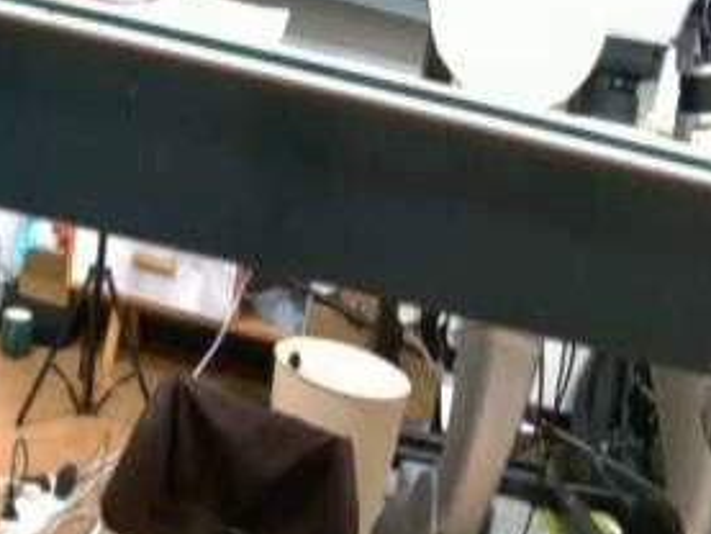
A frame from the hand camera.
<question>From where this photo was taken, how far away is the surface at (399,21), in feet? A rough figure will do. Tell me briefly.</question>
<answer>Looks like 8 ft.</answer>
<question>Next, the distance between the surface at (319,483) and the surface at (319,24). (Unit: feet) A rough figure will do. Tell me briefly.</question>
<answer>Best guess: 5 ft.</answer>
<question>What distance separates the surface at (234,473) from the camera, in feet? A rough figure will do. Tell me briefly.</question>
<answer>4 ft.</answer>
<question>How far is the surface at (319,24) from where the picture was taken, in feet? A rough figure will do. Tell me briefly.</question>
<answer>8 ft or so.</answer>
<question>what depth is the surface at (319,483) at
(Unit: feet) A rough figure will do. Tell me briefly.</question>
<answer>Depth: 4 ft.</answer>
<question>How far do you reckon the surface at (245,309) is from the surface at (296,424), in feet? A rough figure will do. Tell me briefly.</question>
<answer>Around 3 ft, point to point.</answer>
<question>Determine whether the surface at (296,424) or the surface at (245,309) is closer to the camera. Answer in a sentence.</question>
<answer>The surface at (296,424) is closest.</answer>
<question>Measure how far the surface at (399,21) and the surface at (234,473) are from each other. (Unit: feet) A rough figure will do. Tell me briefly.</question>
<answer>~5 ft</answer>
